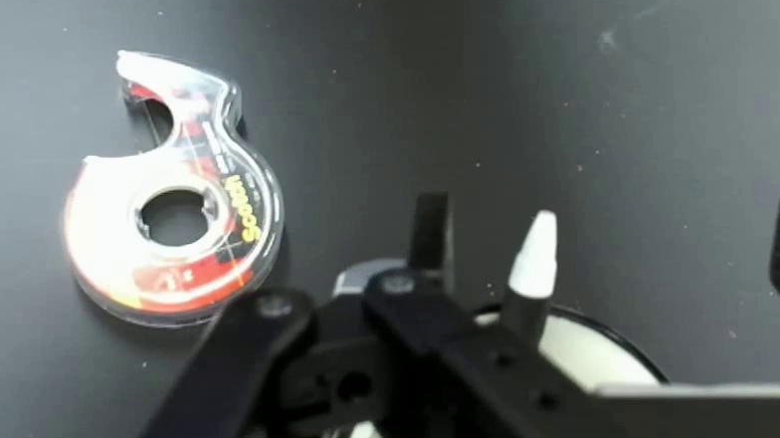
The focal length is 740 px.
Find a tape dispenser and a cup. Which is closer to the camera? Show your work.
Tape dispenser: pixel (107, 225), depth ≈ 22.6 cm
Cup: pixel (591, 355), depth ≈ 18.2 cm
Compare the depths: 18.2 < 22.6
Closer to the camera: cup
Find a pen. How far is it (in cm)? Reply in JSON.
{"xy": [536, 263], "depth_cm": 16.7}
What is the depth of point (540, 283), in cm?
16.7
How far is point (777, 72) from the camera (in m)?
0.38
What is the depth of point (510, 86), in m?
0.32
